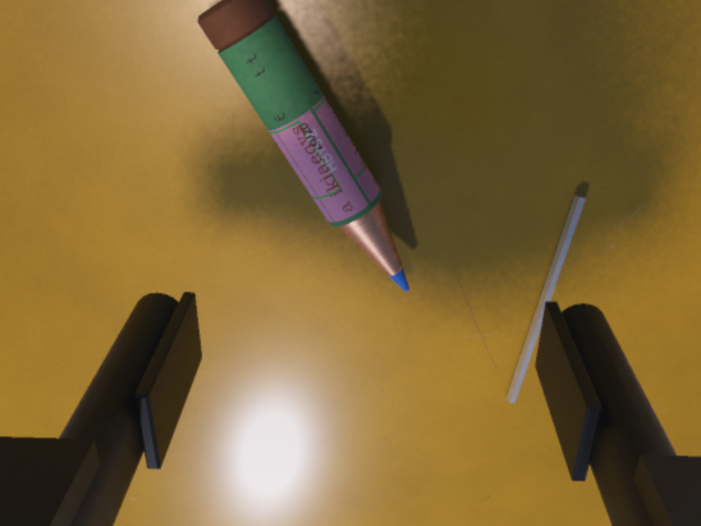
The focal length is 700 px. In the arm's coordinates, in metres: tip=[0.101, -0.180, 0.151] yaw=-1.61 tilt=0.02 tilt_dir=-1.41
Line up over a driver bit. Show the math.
Driver bit: pixel (546, 294)
Spot straight below the gripper: (367, 222)
Gap right in the picture ≈ 0.055 m
Gap up in the picture ≈ -0.028 m
Picture right, in the arm's axes = (cos(yaw), sin(yaw)) = (cos(-1.61), sin(-1.61)) = (-0.039, -0.999)
Picture up, in the arm's axes = (-sin(yaw), cos(yaw)) = (0.999, -0.039)
Move = gap right × picture right + gap up × picture up = 0.055 × (-0.039, -0.999) + (-0.028) × (0.999, -0.039) = (-0.030, -0.054) m
Target = tip + move = (0.101, -0.180) + (-0.030, -0.054) = (0.071, -0.234) m
Length of the move = √((-0.030)² + (-0.054)²) = 0.062 m
Lined up before the move (within 0.02 m)? 0.062 ≥ 0.02, so no
